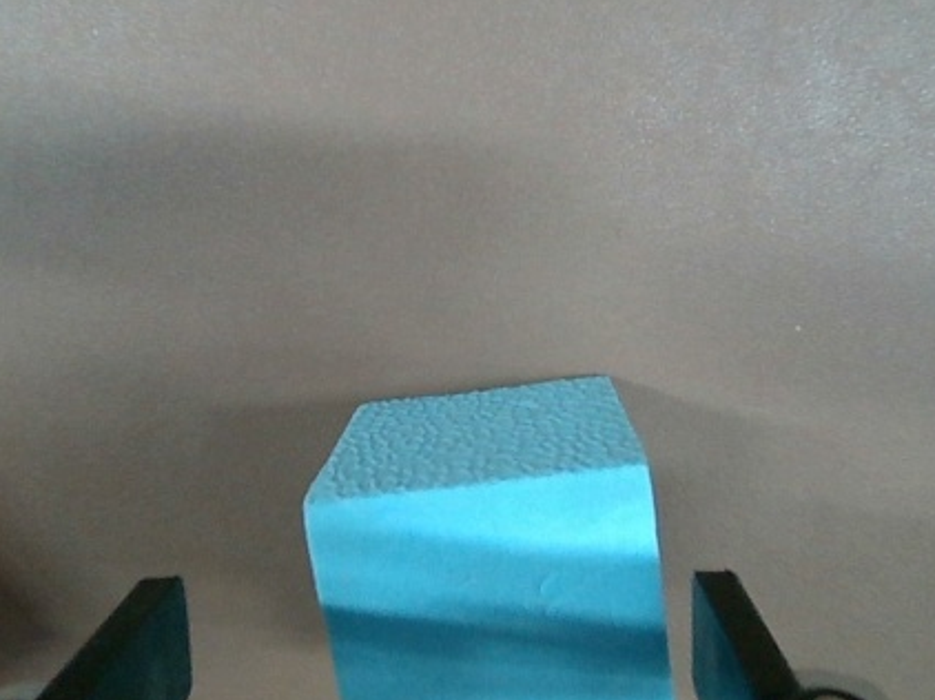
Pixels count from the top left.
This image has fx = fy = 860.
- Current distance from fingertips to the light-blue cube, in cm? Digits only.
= 2.9
